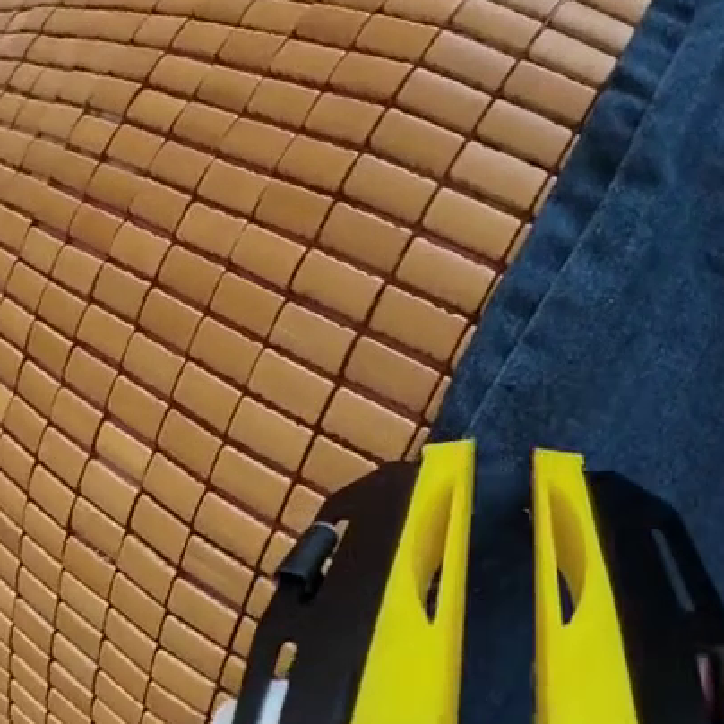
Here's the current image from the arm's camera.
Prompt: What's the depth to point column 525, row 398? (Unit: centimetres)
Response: It's about 19.7 cm away.

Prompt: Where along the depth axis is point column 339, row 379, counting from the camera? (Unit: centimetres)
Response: Point column 339, row 379 sits about 23.3 cm away.

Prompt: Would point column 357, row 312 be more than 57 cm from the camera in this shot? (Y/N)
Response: N

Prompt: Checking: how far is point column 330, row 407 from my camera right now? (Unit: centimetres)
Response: 23.1 cm, roughly.

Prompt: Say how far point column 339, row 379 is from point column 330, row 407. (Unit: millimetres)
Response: They're about 13 mm apart.

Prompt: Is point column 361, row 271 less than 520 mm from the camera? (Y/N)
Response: Y

